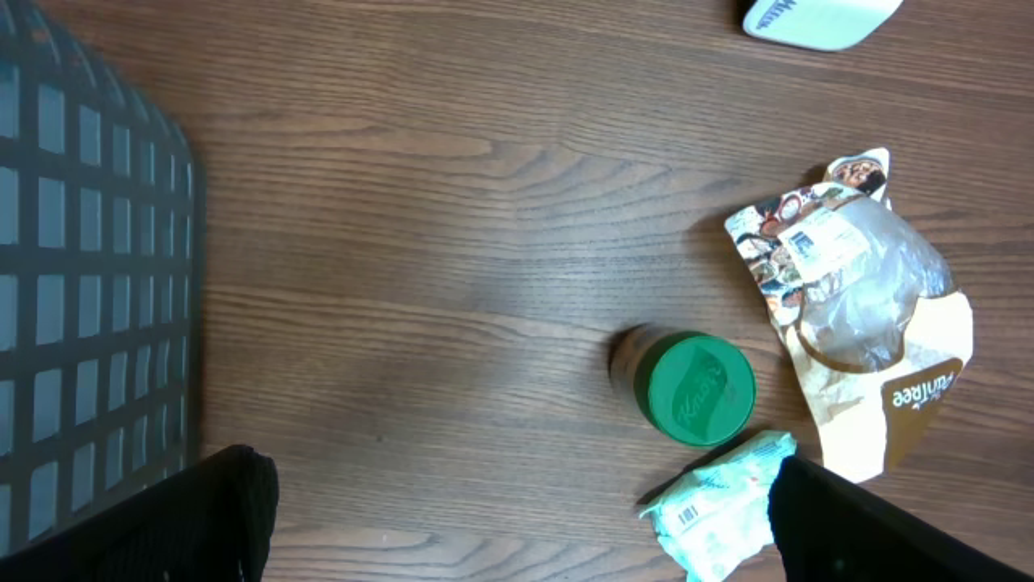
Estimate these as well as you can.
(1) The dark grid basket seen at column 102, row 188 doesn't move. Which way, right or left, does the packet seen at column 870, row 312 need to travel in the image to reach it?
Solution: left
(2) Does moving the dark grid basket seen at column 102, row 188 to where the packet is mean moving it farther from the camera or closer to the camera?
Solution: farther
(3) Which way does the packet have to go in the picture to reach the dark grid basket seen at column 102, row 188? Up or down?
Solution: up
